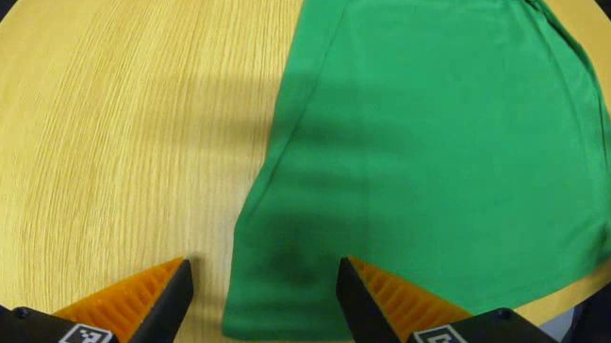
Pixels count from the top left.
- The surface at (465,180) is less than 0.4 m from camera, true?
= Yes.
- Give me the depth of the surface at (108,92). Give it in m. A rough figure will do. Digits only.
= 0.18
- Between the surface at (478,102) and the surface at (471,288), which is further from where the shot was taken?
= surface at (478,102)
